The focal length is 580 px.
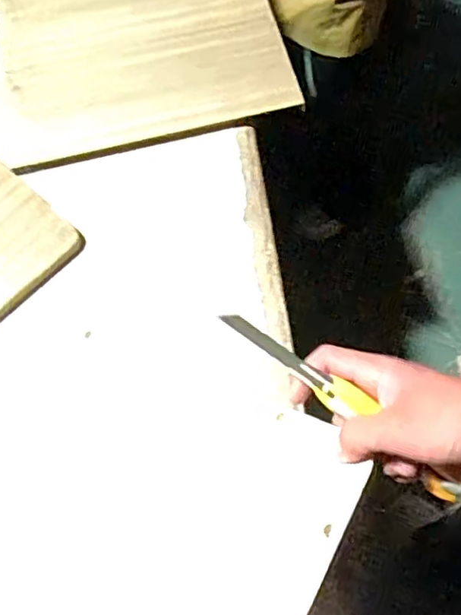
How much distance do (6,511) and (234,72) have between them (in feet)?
1.803

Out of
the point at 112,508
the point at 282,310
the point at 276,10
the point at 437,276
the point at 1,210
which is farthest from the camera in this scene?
the point at 437,276

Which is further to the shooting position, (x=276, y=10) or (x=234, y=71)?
(x=276, y=10)

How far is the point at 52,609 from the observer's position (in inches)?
19.19

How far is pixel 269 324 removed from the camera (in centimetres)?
59.0

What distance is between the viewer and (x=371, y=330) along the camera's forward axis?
1.614 meters

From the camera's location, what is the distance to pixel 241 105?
685 millimetres

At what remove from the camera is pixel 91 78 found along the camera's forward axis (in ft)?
2.410

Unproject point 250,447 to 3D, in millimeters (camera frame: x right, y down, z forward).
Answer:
(19, 132, 544)

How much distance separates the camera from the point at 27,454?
55.8cm

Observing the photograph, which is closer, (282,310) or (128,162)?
(282,310)

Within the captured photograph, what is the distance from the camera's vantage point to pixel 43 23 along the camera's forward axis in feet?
2.504

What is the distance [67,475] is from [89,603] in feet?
0.366

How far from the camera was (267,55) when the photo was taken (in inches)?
27.97

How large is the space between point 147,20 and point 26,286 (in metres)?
0.385

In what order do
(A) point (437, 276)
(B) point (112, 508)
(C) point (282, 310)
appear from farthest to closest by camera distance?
(A) point (437, 276)
(C) point (282, 310)
(B) point (112, 508)

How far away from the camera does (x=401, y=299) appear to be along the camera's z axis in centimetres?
158.7

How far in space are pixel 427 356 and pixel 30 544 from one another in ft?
4.122

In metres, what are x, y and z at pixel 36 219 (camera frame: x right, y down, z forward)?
(-0.215, -0.098, 0.649)

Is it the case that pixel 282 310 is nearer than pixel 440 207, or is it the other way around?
pixel 282 310

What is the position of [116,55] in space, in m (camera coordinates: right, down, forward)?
(-0.145, -0.323, 0.742)

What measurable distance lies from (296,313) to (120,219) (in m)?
1.043

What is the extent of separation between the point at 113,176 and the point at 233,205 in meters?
0.143
